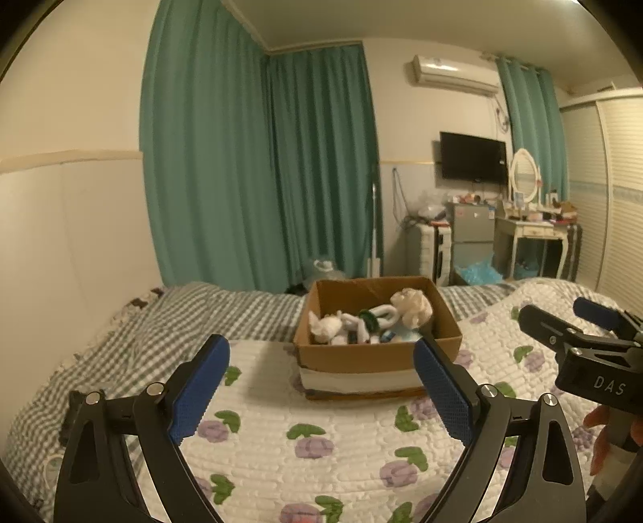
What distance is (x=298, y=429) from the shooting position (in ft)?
0.949

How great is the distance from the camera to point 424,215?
1737 millimetres

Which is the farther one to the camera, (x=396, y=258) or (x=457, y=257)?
(x=396, y=258)

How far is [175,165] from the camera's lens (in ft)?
2.758

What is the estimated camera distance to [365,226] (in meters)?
2.205

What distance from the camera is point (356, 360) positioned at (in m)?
0.286

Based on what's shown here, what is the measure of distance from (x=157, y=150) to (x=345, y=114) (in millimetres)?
1750

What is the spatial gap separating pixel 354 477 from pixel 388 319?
0.243 m

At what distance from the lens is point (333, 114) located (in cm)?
189.0

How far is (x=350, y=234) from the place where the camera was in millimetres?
2246

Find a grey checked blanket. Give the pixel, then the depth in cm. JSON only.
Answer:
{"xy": [180, 317], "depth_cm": 52.0}

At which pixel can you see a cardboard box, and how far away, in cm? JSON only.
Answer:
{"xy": [374, 353], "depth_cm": 28.1}

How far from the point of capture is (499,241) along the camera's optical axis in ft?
5.947

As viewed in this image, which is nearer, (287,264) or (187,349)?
(187,349)

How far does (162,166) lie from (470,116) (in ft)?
7.978

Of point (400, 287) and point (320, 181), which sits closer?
point (400, 287)

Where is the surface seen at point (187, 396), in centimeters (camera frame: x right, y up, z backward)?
(-4.4, -4.2, -6.8)

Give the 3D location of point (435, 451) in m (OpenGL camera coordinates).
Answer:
(0.150, -0.232, -0.229)

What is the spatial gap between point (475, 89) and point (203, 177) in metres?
2.436
